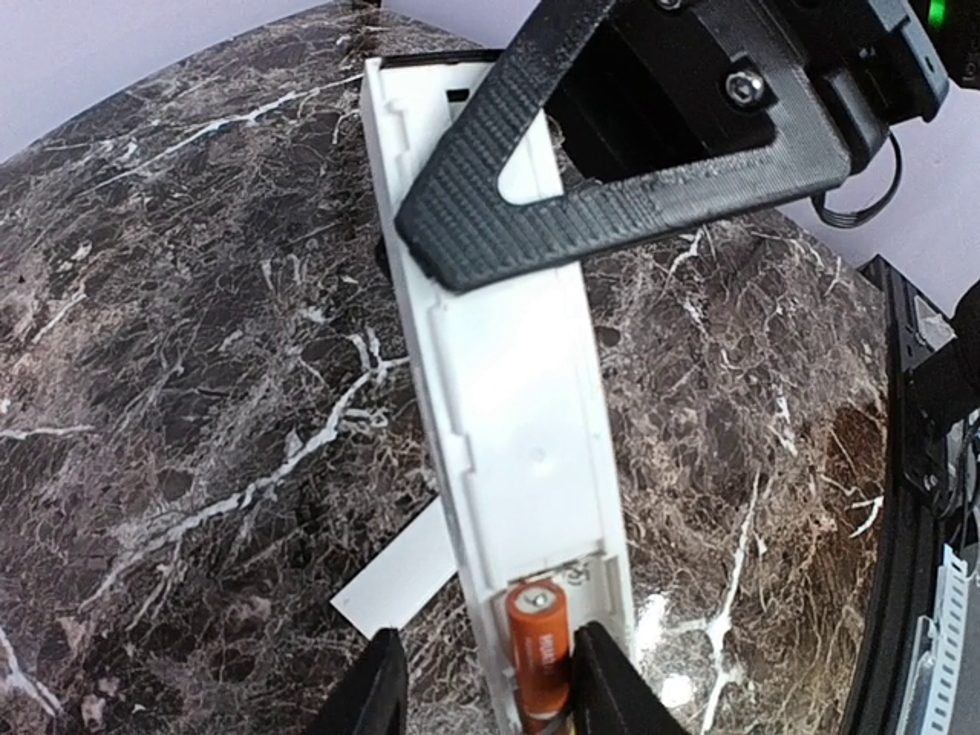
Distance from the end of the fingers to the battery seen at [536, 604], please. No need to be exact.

2 cm

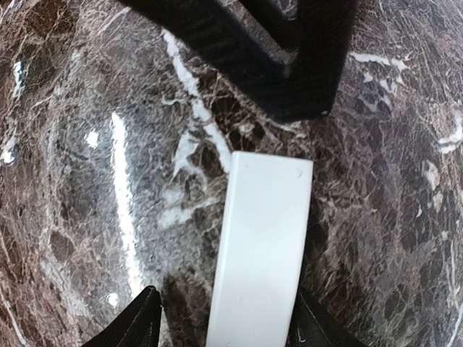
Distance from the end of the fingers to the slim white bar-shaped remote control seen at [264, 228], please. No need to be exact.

4 cm

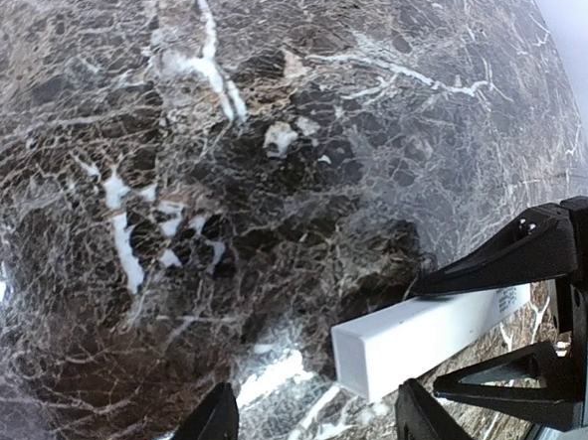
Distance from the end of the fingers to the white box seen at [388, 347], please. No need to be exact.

4 cm

